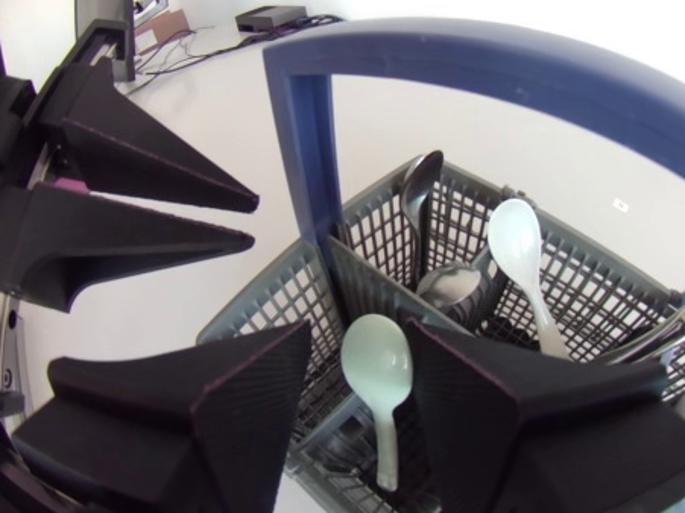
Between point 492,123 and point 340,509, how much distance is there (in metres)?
0.439

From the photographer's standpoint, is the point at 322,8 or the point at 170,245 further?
the point at 322,8

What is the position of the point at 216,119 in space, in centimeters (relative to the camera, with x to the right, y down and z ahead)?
(-20.7, -21.9, 50.3)

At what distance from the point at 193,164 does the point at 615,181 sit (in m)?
0.419

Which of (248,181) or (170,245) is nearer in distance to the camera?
(170,245)

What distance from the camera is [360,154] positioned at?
0.382 metres

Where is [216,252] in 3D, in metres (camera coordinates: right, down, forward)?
(-0.041, -0.001, 0.108)

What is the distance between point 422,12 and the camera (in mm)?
593

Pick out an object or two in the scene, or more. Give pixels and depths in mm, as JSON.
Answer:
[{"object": "white spoon", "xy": [517, 248], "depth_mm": 143}, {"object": "pale green spoon", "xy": [380, 368], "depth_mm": 123}]

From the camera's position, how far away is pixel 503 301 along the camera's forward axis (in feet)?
0.654

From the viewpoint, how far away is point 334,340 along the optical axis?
216mm

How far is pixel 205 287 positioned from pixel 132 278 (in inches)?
3.91

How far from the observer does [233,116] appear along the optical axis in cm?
49.7

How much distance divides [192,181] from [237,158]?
0.332 meters

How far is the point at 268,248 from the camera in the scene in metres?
0.313

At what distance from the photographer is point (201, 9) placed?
1353 millimetres

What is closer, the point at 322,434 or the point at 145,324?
the point at 322,434

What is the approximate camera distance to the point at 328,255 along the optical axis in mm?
160
